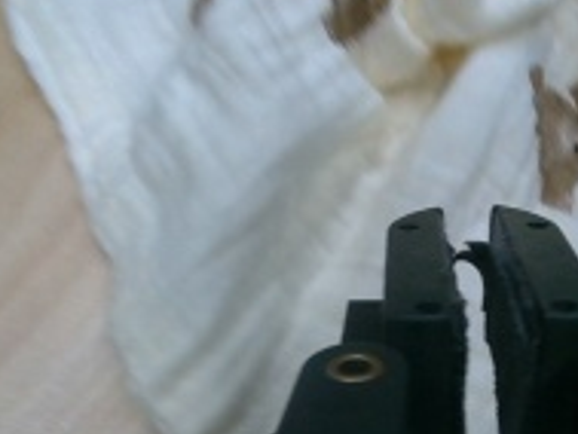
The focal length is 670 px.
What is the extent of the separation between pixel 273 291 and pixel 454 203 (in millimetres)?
54

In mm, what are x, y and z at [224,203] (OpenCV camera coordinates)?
(-16, -3, 180)

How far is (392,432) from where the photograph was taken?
62 mm

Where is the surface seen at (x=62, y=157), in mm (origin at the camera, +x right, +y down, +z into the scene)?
(-58, -15, 190)

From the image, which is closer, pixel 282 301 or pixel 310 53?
pixel 282 301

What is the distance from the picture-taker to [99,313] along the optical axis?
0.166m

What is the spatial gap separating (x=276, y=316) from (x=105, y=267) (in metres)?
0.043

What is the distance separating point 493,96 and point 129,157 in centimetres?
10.4

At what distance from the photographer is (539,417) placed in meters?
0.075

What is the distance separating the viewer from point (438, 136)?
18.8 centimetres

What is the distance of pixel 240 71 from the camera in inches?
7.98

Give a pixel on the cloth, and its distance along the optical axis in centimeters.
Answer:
(383, 139), 18.8 centimeters

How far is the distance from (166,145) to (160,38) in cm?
3.9

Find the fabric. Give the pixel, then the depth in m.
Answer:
[457,163], 0.183 m

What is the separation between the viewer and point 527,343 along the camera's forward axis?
7.8 centimetres

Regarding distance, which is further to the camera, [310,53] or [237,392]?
[310,53]

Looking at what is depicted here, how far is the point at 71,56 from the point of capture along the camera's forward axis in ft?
0.682

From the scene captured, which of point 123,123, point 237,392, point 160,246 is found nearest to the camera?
point 237,392

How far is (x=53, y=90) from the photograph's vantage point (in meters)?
0.202
